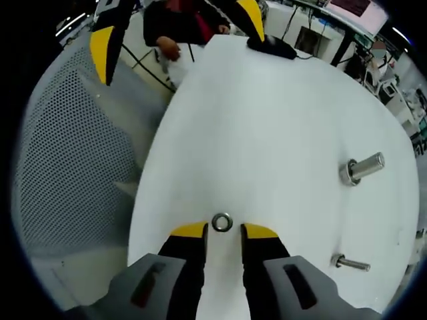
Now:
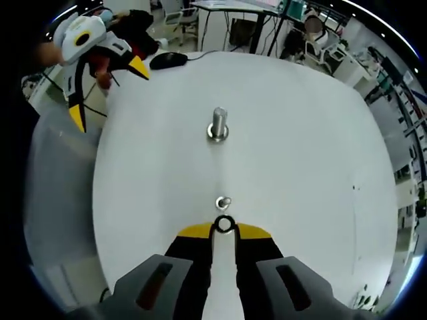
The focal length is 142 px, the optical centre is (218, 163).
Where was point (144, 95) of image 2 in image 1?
[249, 75]
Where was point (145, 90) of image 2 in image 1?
[249, 70]
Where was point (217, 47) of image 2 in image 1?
hidden
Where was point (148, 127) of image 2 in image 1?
[266, 129]
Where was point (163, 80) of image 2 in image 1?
[272, 67]
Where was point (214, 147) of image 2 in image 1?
[344, 189]
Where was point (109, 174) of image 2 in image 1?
[177, 191]
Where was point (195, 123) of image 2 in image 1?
[328, 148]
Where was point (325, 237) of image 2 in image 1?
out of view
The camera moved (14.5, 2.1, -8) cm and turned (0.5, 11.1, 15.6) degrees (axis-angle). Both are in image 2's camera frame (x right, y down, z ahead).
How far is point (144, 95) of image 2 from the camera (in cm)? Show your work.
Match in image 1: (249, 75)
Lens distortion: too large to triangulate
Depth by eye ≈ 26.9 cm
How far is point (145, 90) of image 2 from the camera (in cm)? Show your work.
Match in image 1: (249, 70)
Lens distortion: too large to triangulate
Depth by eye ≈ 27.5 cm
